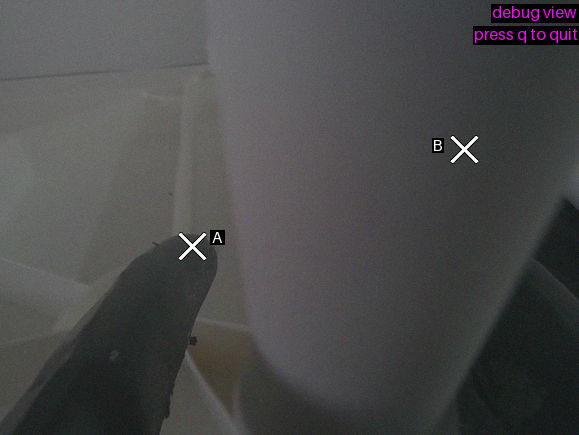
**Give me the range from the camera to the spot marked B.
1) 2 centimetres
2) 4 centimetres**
2

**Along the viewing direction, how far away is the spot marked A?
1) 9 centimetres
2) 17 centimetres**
1

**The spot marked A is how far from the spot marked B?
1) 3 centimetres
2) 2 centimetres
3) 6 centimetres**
3

